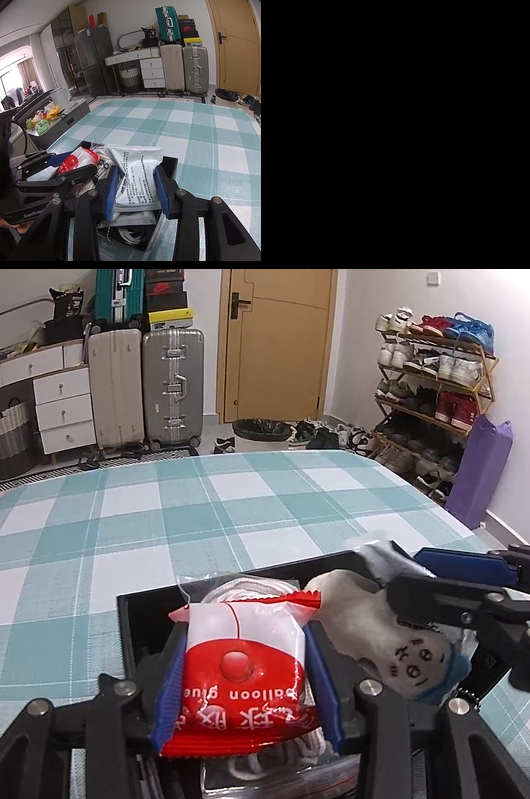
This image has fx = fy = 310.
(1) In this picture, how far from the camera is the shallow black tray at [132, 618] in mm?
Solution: 134 millimetres
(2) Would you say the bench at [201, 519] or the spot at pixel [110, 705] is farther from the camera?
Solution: the bench at [201, 519]
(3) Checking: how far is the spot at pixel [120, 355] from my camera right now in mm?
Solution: 1299 millimetres
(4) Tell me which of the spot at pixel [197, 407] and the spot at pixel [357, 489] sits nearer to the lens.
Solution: the spot at pixel [357, 489]
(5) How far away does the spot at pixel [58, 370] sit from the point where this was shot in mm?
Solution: 1201 millimetres
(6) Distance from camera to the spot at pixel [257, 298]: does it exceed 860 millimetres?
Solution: yes
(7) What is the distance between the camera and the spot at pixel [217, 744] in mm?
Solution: 80 millimetres
